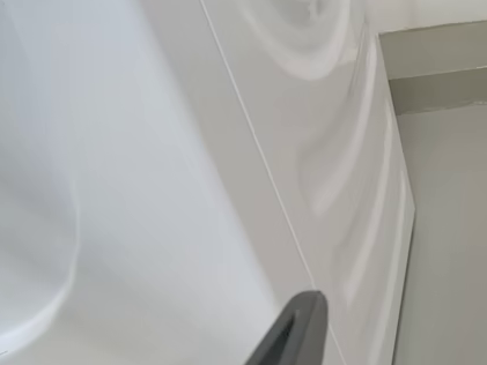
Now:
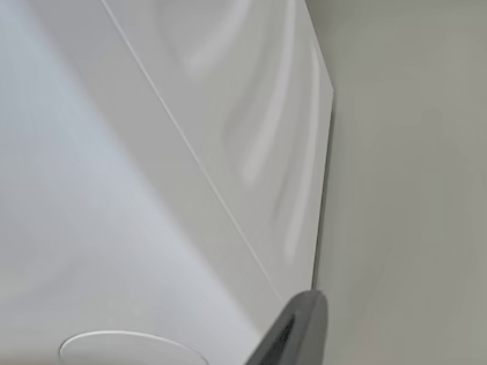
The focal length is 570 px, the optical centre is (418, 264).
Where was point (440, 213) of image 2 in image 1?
out of view
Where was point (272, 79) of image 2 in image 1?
[371, 206]
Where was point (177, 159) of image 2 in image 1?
[300, 287]
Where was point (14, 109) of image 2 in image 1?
[186, 246]
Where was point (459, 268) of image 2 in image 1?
out of view
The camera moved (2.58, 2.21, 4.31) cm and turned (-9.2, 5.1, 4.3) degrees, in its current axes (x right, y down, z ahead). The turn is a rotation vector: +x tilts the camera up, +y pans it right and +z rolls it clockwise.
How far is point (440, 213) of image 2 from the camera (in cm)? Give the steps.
Same point in image 1: out of view, so can't triangulate
Depth by eye ≈ 61.9 cm
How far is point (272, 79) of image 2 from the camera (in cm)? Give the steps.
Same point in image 1: (371, 206)
Lens distortion: small
Without the rotation = (371, 206) rotated by (9.2, -5.1, -4.3) degrees = (309, 116)
Parallax in x = 309 - 272 = 37 px
Pixels from centre = 309 - 418 = -109 px
Depth = (focal length × move right - pixels from centre × move ahead) / parallax = (570 × 2.58 - (-109) × 4.31) / 37 = (1470.6 - (-469.79)) / 37 = 1940.39 / 37 = 52.4 cm
